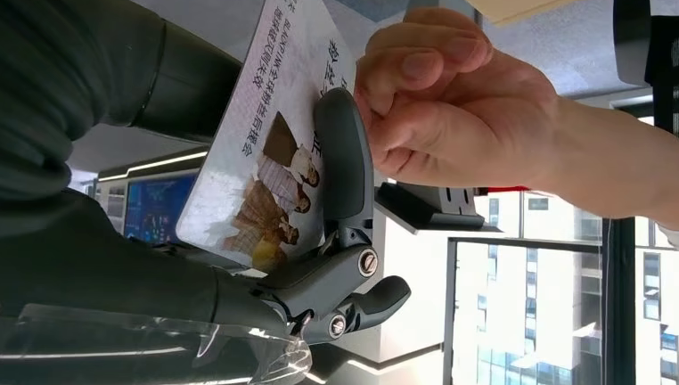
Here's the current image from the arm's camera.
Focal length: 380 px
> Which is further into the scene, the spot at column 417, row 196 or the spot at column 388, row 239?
spot at column 388, row 239
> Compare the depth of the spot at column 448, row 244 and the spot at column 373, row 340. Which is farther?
spot at column 448, row 244
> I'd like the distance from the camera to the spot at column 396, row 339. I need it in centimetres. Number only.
323
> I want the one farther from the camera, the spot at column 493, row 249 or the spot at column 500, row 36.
spot at column 493, row 249
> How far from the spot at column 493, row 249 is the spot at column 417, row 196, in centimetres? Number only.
289
